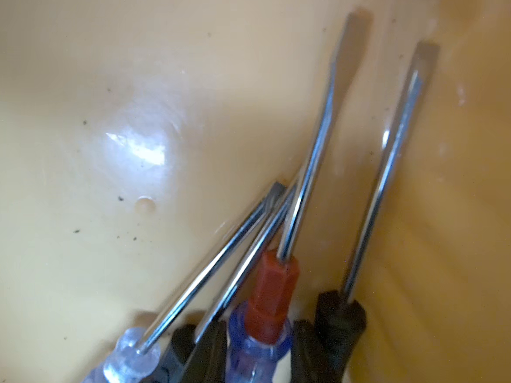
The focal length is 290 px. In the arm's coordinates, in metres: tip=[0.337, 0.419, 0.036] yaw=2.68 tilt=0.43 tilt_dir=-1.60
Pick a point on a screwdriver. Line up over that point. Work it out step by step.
Screwdriver: at (271, 291)
Going straight down, the gripper lands at: (250, 336)
Error right in the image ≈ 0.006 m
Error up in the image ≈ 0.014 m
Image right, in the arm's axes = (cos(yaw), sin(yaw)) = (cos(2.68), sin(2.68)) = (-0.895, 0.445)
Image up, in the arm's axes = (-sin(yaw), cos(yaw)) = (-0.445, -0.895)
Move = error right × image right + error up × image up = 0.006 × (-0.895, 0.445) + 0.014 × (-0.445, -0.895) = (-0.012, -0.010) m
New position = tip + move = (0.337, 0.419) + (-0.012, -0.010) = (0.325, 0.409) m
Distance to move = √((-0.012)² + (-0.010)²) = 0.016 m
Lined up already (within 0.02 m)? 0.016 < 0.02, so yes
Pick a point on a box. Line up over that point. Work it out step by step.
Box: at (29, 110)
Going straight down, the gripper lands at: (250, 336)
Error right in the image ≈ -0.062 m
Error up in the image ≈ 0.065 m
Image right, in the arm's axes = (cos(yaw), sin(yaw)) = (cos(2.68), sin(2.68)) = (-0.895, 0.445)
Image up, in the arm's axes = (-sin(yaw), cos(yaw)) = (-0.445, -0.895)
Move = error right × image right + error up × image up = -0.062 × (-0.895, 0.445) + 0.065 × (-0.445, -0.895) = (0.027, -0.086) m
New position = tip + move = (0.337, 0.419) + (0.027, -0.086) = (0.364, 0.333) m
Distance to move = √(0.027² + (-0.086)²) = 0.090 m
Lined up already (within 0.02 m)? 0.090 ≥ 0.02, so no
